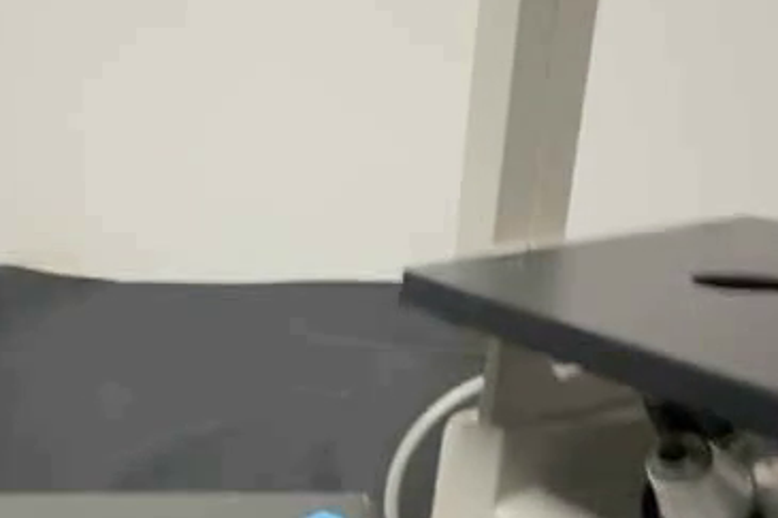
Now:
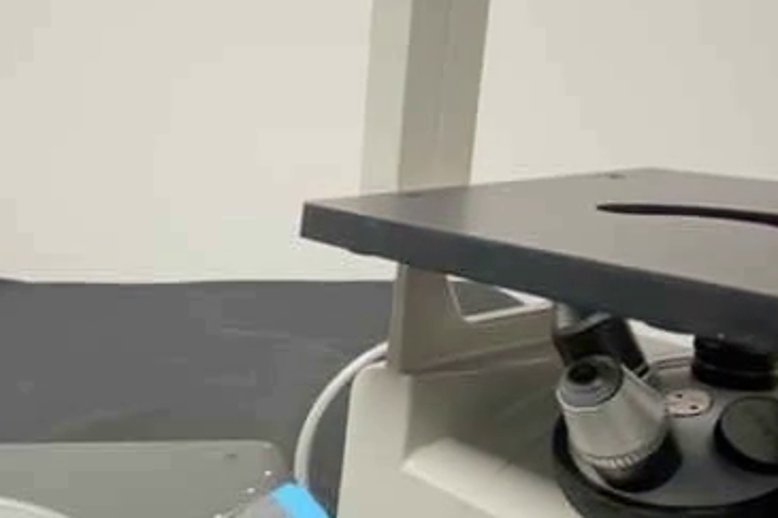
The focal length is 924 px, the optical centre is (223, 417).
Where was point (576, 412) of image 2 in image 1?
[664, 487]
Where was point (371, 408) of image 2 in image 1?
[463, 457]
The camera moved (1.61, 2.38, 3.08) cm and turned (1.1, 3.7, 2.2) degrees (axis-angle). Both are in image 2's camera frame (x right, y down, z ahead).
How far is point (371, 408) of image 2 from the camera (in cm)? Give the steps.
Same point in image 1: (463, 457)
Lens distortion: small
Corrected for the turn = (463, 457) rotated by (-1.1, -3.7, -2.2) degrees = (402, 466)
Shift in y = 466 - 408 = 58 px
Pixels from centre = 466 - 417 = 49 px
Depth = (focal length * move down - pixels from centre * move ahead) / shift = (924 * 2.38 - 49 * 3.08) / 58 = (2199.12 - 150.92) / 58 = 2048.2 / 58 = 35.3 cm
